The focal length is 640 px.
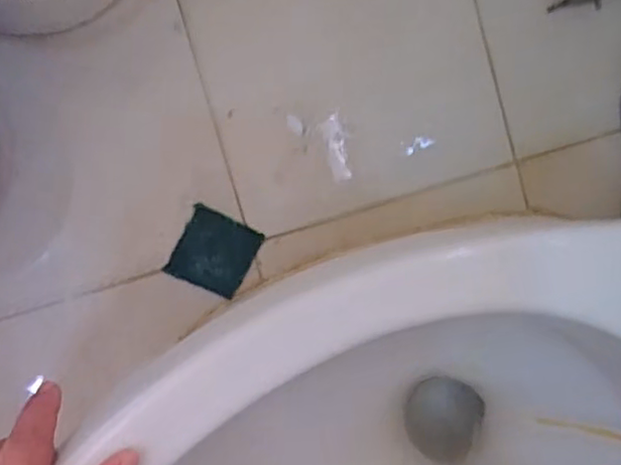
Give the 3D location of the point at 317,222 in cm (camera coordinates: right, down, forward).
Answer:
(0.7, -1.0, 67.5)

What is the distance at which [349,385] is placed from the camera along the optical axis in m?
0.496

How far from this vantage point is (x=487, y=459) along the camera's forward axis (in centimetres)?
51.5

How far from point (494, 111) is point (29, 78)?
48.3 cm

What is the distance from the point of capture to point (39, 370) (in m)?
0.626

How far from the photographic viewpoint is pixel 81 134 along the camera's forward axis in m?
0.633

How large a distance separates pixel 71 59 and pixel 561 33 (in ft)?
1.684

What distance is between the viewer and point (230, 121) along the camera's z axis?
2.119 ft

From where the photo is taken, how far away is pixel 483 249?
285 millimetres

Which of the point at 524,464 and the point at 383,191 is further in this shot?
the point at 383,191

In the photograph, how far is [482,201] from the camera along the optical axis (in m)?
0.709

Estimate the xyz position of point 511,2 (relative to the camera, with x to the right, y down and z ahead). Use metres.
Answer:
(0.217, -0.249, 0.700)

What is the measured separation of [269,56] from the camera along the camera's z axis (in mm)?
649

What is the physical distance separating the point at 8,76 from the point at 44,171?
9.6cm

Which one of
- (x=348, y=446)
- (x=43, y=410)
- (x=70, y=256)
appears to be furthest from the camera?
(x=70, y=256)

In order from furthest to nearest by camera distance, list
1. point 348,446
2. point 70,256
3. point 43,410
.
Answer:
point 70,256 → point 348,446 → point 43,410

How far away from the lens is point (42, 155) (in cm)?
63.3

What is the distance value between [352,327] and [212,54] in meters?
0.437

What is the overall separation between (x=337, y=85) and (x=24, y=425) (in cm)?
48.4

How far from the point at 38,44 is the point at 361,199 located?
1.171ft

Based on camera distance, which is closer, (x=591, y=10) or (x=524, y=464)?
(x=524, y=464)

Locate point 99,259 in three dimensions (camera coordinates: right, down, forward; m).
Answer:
(-0.213, 0.027, 0.641)

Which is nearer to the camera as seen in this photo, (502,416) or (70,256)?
(502,416)
